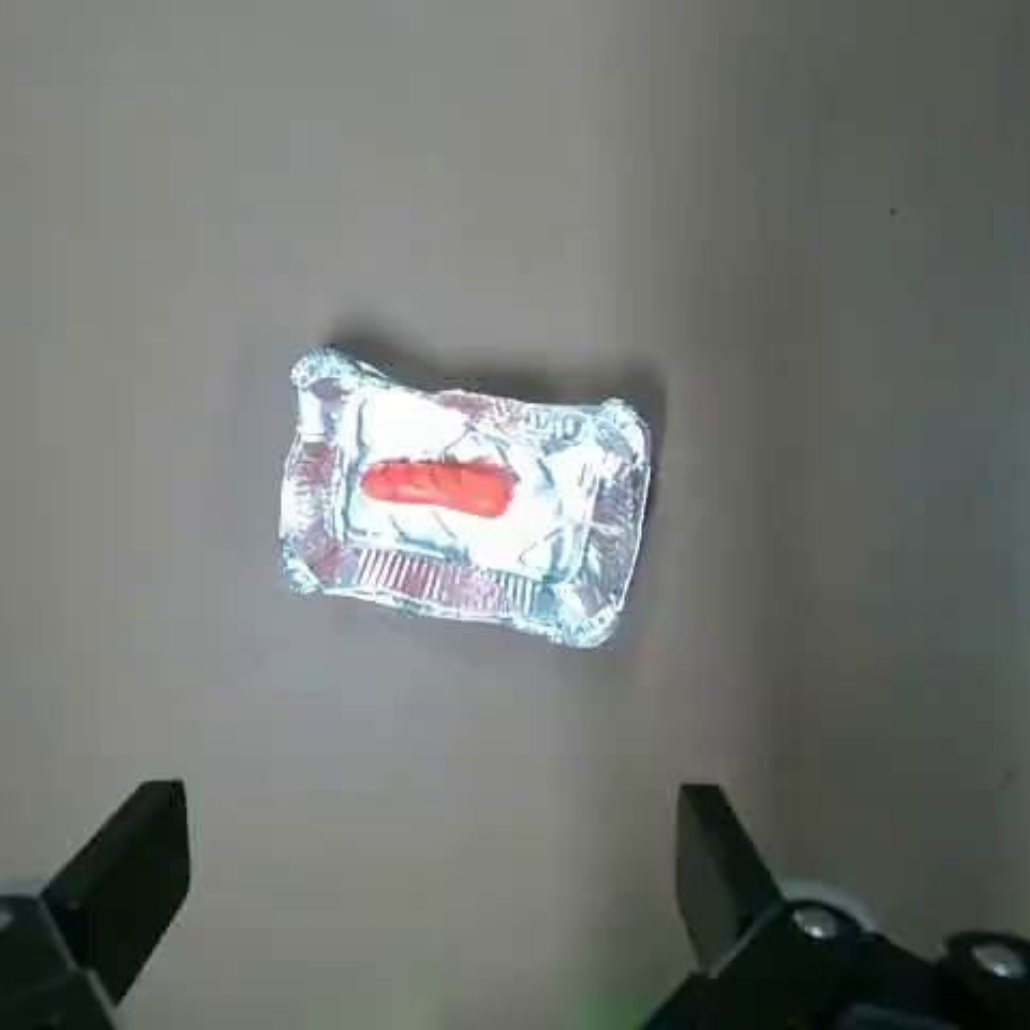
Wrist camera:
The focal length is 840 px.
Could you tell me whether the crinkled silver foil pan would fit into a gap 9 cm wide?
No
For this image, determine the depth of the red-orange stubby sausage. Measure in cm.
52.8
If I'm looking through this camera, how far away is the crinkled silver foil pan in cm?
53.2
